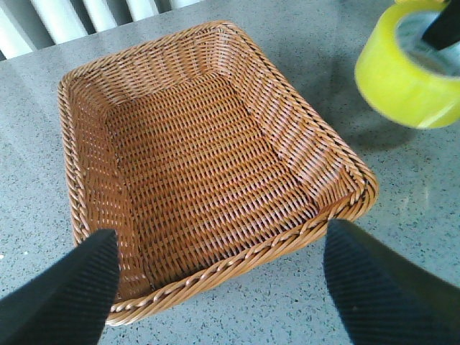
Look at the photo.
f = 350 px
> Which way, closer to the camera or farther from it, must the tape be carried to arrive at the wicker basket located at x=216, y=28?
farther
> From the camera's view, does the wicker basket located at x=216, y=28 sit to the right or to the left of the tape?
left
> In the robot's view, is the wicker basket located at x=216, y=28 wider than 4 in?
yes
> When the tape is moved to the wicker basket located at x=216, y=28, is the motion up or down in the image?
up
